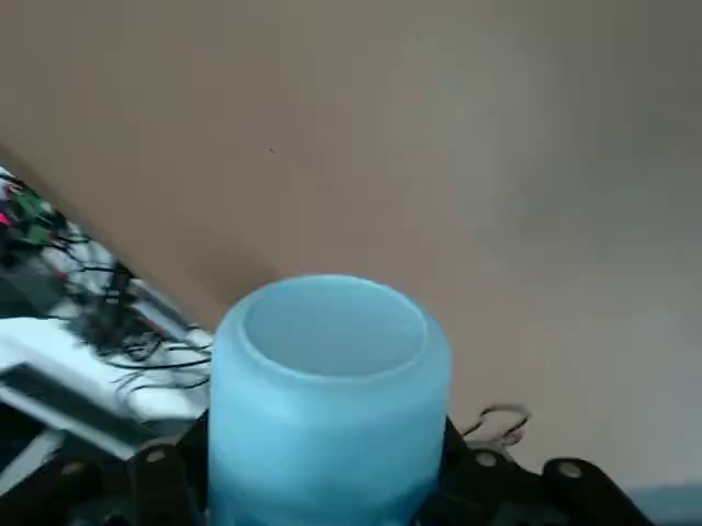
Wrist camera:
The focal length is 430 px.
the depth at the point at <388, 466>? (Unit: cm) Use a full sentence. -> The distance between the lens and the point at <388, 466> is 10.1 centimeters.
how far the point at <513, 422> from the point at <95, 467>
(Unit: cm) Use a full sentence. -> The direct distance between the point at <513, 422> and the point at <95, 467> works out to 76.9 centimeters.
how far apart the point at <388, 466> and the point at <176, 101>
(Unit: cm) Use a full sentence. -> Between the point at <388, 466> and the point at <176, 101>, the distance is 40.0 centimeters.
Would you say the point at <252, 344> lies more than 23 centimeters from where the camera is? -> No
